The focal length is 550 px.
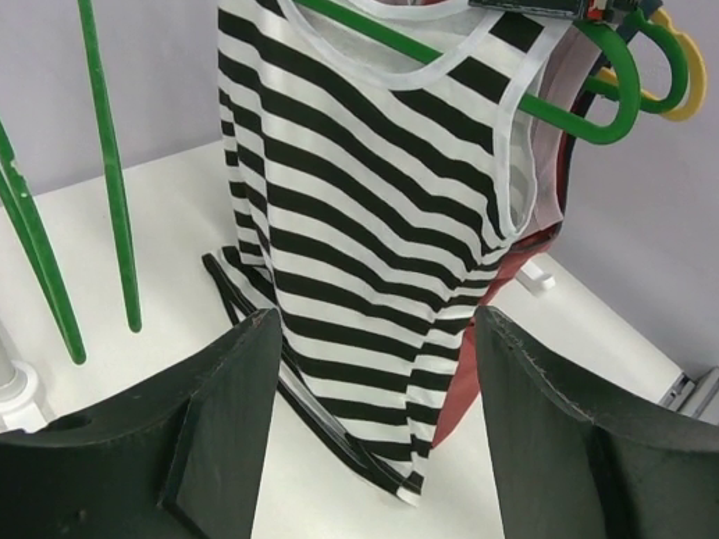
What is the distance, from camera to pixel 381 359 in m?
0.605

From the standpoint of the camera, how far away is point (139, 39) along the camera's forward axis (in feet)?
2.200

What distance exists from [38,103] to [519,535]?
0.720 m

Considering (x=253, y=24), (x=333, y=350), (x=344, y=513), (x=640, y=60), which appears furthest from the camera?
(x=640, y=60)

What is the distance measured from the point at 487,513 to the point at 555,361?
53.9cm

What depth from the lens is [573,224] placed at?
0.844m

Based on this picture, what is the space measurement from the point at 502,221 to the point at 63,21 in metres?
0.528

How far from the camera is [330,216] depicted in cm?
53.1

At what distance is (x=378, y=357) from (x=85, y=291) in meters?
0.351

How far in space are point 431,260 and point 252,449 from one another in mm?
405

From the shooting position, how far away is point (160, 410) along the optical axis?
0.263 feet

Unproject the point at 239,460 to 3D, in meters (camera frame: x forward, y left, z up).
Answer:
(0.109, 0.024, -0.038)

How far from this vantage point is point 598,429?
6.8 centimetres

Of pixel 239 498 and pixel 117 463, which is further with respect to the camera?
pixel 239 498

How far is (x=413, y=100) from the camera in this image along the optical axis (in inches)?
16.67

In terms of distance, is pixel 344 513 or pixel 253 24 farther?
pixel 344 513

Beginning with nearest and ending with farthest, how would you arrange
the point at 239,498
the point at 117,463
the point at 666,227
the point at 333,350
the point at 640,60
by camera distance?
the point at 117,463, the point at 239,498, the point at 333,350, the point at 640,60, the point at 666,227

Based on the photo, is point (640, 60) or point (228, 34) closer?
point (228, 34)

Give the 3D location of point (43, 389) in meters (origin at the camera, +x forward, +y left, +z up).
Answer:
(0.553, 0.317, -0.121)

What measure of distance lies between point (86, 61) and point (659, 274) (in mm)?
814

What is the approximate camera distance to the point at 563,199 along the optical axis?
0.560 meters

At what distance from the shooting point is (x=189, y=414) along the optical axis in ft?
0.267

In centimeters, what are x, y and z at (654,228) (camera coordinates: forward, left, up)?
(75.3, -41.7, 5.8)
